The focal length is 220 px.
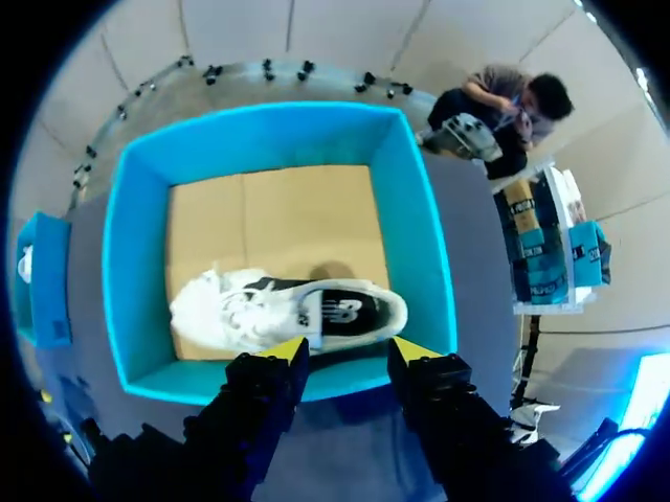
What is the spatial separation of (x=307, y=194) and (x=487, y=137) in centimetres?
230.2

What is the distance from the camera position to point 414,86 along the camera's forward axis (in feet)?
4.628

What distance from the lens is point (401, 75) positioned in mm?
1310

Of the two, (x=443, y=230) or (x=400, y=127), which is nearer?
(x=400, y=127)

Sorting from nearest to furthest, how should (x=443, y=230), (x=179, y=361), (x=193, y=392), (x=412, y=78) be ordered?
(x=193, y=392) → (x=179, y=361) → (x=443, y=230) → (x=412, y=78)

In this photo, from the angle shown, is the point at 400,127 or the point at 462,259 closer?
the point at 400,127

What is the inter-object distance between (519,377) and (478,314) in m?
1.788

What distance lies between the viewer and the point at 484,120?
38.51 inches

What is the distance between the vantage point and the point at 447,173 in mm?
410

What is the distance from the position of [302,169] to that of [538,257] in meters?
1.258

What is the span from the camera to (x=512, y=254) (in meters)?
1.077

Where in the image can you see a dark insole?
(343, 312)

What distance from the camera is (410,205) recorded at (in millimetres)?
253

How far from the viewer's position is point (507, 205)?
3.386ft

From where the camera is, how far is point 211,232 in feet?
0.930

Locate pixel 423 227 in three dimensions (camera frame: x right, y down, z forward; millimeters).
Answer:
(82, -33, 234)

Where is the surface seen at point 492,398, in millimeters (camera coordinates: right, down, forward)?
(334, 332, 355)

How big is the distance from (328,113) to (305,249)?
7.47 inches
